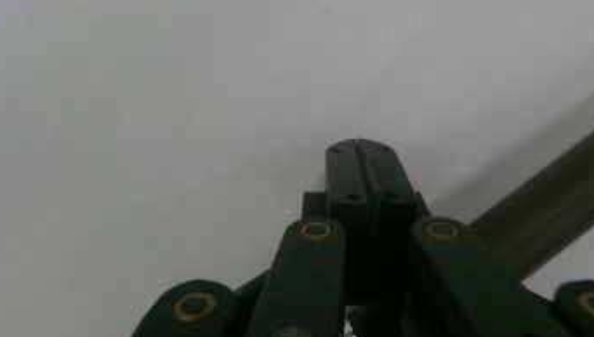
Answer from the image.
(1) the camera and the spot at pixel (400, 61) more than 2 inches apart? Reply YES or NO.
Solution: YES.
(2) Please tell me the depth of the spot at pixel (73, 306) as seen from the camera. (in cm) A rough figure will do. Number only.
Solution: 12
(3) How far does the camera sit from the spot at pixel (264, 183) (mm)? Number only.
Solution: 115
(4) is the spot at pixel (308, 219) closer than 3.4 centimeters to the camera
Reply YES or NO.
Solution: NO.
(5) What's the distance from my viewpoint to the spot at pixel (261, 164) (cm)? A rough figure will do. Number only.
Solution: 12
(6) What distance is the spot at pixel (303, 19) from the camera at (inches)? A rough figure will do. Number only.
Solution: 5
